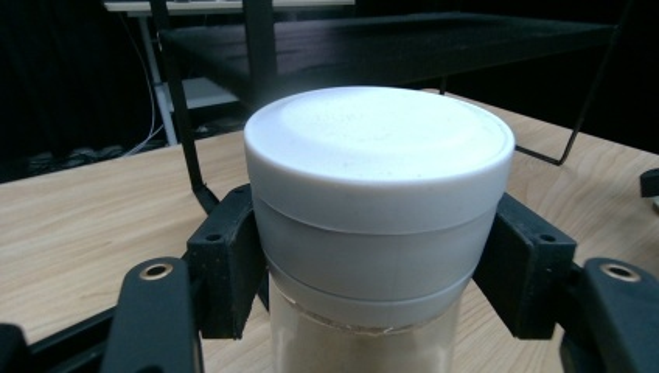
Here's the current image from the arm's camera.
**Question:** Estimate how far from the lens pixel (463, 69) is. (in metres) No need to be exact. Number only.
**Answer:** 0.19

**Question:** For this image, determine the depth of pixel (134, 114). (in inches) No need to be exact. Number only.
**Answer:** 65

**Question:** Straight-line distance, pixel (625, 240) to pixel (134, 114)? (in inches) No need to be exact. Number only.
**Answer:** 73

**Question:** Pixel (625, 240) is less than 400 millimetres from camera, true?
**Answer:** yes

